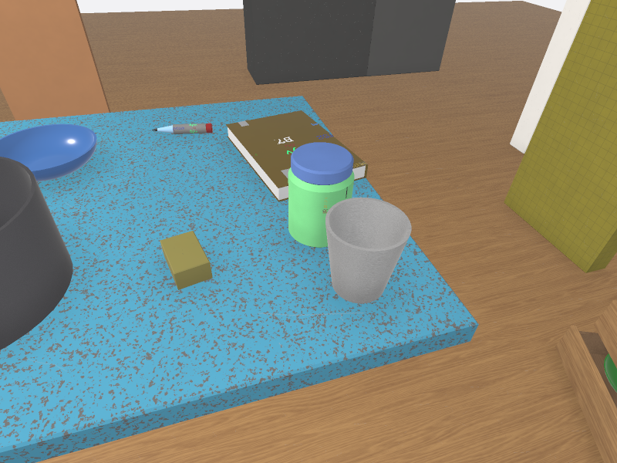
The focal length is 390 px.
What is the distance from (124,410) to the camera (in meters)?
0.28

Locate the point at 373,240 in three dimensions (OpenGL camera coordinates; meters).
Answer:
(0.063, -0.009, -0.377)

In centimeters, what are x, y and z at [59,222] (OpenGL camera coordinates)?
(-27.7, 1.0, -43.7)

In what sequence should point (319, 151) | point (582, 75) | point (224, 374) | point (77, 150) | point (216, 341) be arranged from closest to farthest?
point (224, 374) < point (216, 341) < point (319, 151) < point (77, 150) < point (582, 75)

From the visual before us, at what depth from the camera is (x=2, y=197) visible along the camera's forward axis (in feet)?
1.27

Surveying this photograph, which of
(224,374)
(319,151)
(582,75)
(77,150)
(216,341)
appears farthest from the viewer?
(582,75)

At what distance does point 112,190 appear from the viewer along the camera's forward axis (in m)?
0.49

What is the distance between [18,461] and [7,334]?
9.6 cm

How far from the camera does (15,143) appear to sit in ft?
1.73

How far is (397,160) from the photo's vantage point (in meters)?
1.83

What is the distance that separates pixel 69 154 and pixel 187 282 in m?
0.32

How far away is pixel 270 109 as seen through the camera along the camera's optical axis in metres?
0.69

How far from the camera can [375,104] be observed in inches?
92.20

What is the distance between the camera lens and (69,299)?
35.5cm

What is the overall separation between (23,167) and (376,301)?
1.110ft

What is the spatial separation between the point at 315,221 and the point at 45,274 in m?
0.24

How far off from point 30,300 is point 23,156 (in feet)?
1.00

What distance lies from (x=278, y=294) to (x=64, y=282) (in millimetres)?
196

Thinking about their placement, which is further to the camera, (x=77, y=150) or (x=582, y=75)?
(x=582, y=75)

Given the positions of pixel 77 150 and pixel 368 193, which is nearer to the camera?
pixel 368 193

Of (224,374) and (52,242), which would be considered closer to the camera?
(224,374)

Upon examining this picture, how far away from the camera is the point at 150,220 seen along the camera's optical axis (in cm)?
44.5

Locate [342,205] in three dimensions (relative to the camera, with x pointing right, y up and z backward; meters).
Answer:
(0.030, 0.023, -0.354)
